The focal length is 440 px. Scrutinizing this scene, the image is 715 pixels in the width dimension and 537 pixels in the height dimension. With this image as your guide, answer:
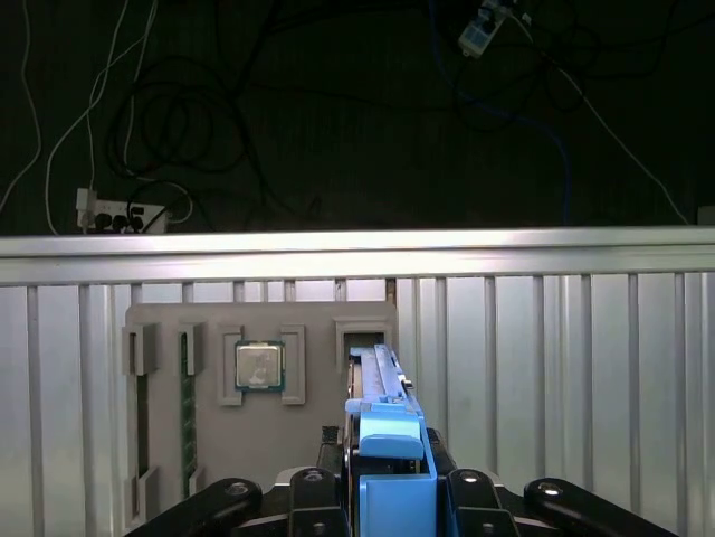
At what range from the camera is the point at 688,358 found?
14.28 inches

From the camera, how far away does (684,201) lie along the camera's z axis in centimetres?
123.3

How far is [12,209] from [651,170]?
174.2 cm

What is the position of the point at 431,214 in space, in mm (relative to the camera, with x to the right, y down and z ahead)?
(201, -163, 1200)

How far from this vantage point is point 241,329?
330 millimetres

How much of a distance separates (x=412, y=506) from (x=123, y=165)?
4.187ft

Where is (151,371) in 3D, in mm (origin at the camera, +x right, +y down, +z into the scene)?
(-153, 72, 325)

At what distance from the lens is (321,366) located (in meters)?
0.34

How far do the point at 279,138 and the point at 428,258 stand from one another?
36.75 inches

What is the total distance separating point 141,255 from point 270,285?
0.340 feet

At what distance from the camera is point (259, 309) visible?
1.106 ft

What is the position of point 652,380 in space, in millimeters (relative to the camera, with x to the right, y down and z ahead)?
(244, 88, 361)

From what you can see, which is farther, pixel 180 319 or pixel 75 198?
pixel 75 198

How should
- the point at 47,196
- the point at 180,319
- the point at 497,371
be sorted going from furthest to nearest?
the point at 47,196
the point at 497,371
the point at 180,319

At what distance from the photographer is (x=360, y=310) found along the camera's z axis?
339 mm

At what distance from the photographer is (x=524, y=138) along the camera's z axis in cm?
120.7

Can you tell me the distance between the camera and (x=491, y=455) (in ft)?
1.17

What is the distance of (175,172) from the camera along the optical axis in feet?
3.83

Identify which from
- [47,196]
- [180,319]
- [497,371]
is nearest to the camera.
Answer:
[180,319]

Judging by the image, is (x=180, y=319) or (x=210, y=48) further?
(x=210, y=48)

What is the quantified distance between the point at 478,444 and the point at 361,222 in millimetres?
884

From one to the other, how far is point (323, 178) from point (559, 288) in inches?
35.63

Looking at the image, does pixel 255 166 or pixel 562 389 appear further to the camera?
pixel 255 166
